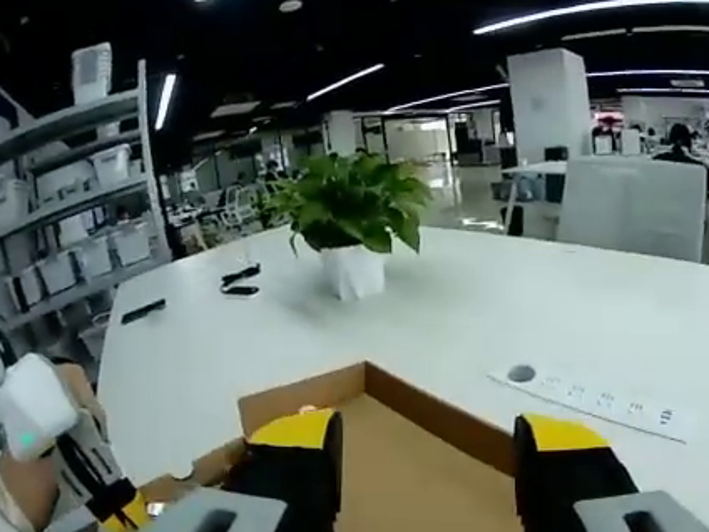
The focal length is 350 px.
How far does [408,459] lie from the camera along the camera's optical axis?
276 millimetres

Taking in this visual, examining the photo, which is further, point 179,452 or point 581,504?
point 179,452

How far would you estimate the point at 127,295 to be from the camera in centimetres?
120.0

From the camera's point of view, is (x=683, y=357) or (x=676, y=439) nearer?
(x=676, y=439)

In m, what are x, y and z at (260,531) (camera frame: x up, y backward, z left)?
(-0.052, -0.054, 0.021)

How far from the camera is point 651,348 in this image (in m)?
0.38

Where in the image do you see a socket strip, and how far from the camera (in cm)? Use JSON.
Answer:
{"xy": [599, 399], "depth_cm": 33.7}

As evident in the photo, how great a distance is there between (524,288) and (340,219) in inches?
15.95

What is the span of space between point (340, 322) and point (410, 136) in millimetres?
4587

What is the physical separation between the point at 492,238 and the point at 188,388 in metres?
0.94

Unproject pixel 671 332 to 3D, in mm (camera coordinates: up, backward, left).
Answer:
(-114, -390, -502)

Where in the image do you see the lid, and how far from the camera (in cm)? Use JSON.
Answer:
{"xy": [432, 509], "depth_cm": 21.4}

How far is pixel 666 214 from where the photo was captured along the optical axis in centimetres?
65.1

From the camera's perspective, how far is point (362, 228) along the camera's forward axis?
68.9 centimetres

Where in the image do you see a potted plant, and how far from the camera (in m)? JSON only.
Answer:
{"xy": [353, 208], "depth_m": 0.706}

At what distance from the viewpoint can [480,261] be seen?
0.88m

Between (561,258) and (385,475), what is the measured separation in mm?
751

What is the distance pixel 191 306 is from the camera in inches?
37.42

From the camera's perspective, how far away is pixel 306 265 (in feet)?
3.68

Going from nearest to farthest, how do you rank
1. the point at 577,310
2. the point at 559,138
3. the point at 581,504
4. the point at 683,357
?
the point at 581,504, the point at 683,357, the point at 577,310, the point at 559,138
